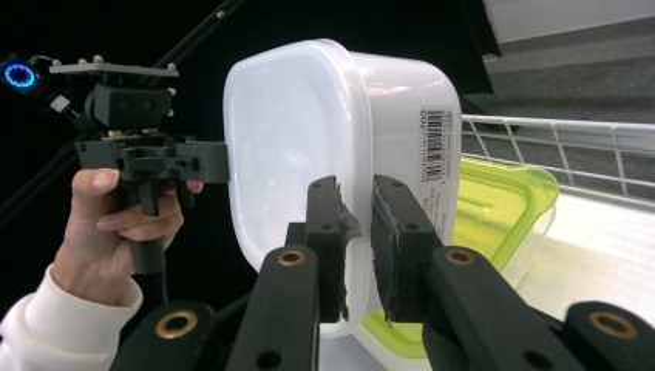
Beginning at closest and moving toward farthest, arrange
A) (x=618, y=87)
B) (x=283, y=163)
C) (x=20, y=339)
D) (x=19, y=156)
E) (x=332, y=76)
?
(x=332, y=76)
(x=283, y=163)
(x=20, y=339)
(x=19, y=156)
(x=618, y=87)

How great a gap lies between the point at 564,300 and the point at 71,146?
3.851 feet

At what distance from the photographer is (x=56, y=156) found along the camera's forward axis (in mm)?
945

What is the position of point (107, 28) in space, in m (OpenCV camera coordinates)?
(-0.625, -0.451, 0.949)

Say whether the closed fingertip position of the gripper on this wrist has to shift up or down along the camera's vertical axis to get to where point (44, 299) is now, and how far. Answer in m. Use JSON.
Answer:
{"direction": "down", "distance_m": 0.085}

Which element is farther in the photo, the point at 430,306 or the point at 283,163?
the point at 283,163

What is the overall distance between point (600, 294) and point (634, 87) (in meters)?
1.51

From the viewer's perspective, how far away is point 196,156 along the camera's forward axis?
0.689ft

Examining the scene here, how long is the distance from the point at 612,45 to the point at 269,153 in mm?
1811

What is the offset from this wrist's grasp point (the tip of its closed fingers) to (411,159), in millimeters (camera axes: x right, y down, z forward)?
(21, -18, 6)

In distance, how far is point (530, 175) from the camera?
16.5 cm

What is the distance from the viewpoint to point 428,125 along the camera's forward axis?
12.3 centimetres

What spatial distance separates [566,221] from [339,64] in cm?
17.0

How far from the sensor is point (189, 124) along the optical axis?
1.13m

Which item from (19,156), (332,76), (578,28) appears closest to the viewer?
(332,76)

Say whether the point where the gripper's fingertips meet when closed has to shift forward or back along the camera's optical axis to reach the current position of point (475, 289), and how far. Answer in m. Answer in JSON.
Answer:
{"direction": "back", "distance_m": 0.053}

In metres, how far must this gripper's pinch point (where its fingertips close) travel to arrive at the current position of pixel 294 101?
0.05

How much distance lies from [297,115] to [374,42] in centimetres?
142.9

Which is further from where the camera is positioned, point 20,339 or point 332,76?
point 20,339

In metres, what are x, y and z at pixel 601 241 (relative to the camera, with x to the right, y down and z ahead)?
(0.144, 0.029, 0.174)

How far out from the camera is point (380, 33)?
4.668 feet

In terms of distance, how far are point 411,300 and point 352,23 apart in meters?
1.44

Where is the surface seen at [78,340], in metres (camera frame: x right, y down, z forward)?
(-0.213, 0.132, 0.285)

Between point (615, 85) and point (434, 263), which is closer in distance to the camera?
point (434, 263)

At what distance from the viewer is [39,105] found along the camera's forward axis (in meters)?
0.91

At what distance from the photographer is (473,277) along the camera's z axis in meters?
0.06

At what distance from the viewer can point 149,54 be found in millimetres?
1017
